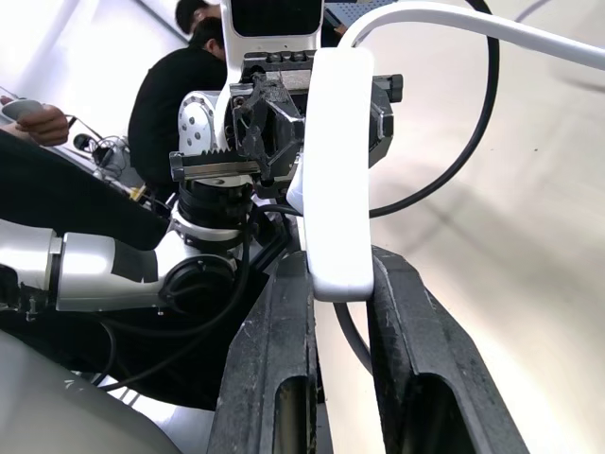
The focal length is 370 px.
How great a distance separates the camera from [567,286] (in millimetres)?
193

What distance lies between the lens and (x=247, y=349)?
0.209 ft

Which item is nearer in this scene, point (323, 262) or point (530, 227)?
point (323, 262)

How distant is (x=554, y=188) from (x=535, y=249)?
42mm

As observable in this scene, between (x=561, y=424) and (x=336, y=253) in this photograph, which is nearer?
(x=336, y=253)

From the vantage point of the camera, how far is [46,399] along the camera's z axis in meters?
0.270

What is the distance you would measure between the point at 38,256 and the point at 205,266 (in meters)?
0.129

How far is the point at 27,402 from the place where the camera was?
0.261m

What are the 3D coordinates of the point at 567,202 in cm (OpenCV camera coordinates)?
(15.8, -1.4, 21.6)

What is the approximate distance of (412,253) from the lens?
11.31 inches

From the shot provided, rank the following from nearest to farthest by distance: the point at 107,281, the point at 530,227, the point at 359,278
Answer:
the point at 359,278
the point at 530,227
the point at 107,281

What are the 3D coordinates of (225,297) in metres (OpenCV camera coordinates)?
(-0.068, 0.067, 0.354)

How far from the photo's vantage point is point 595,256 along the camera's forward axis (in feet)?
0.625

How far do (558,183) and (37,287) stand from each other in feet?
1.230

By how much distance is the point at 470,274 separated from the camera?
24.0 centimetres

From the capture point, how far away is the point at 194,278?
12.92 inches

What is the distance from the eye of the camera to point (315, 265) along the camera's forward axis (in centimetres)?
7.8

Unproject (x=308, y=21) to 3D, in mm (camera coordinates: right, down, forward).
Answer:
(5, -99, 178)

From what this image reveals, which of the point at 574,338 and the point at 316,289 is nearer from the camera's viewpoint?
the point at 316,289

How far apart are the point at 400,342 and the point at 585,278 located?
0.593ft

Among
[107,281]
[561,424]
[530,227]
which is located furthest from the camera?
[107,281]

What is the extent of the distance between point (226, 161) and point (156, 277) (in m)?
0.165

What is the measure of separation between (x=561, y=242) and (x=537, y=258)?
0.60 inches
